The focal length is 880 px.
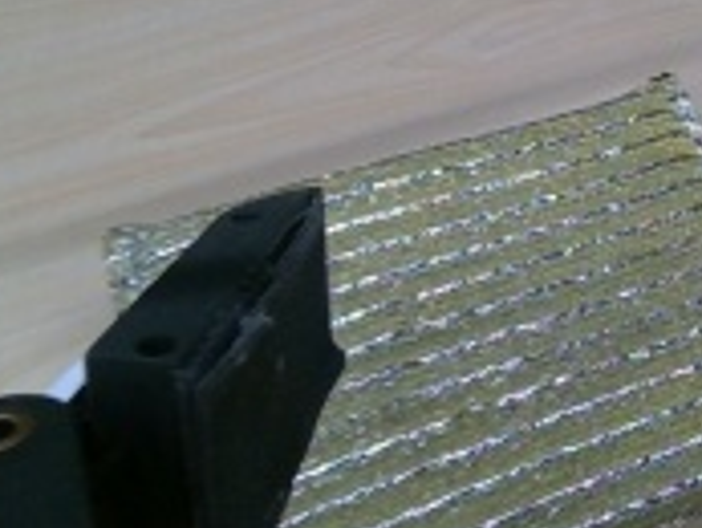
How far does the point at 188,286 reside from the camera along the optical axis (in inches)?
3.25

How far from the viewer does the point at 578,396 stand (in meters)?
0.156

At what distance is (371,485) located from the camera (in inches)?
6.01

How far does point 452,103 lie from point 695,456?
0.449 ft

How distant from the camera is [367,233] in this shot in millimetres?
175

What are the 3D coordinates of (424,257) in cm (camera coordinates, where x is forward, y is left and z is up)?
(17.2, -1.4, 0.1)

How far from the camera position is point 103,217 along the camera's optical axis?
0.242 meters

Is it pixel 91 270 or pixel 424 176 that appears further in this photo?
pixel 91 270

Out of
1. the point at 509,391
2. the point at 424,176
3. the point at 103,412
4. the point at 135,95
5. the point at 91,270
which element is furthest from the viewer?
the point at 135,95

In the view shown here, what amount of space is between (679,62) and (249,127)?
130mm

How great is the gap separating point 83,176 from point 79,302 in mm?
40

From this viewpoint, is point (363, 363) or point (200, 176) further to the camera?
point (200, 176)

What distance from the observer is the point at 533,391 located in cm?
15.7

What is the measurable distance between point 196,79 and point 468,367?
0.146 meters

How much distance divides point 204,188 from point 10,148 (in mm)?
56

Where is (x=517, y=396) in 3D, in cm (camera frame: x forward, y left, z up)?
(15.7, -3.0, -2.4)

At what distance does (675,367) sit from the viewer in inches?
6.14

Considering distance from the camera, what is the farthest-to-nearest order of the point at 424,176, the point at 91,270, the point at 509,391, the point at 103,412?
the point at 91,270 → the point at 424,176 → the point at 509,391 → the point at 103,412

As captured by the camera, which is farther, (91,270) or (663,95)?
(91,270)

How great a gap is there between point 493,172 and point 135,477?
11.9cm

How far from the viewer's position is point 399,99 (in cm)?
25.7

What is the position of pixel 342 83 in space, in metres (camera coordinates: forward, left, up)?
(0.264, 0.002, 0.053)

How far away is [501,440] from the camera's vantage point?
0.154m
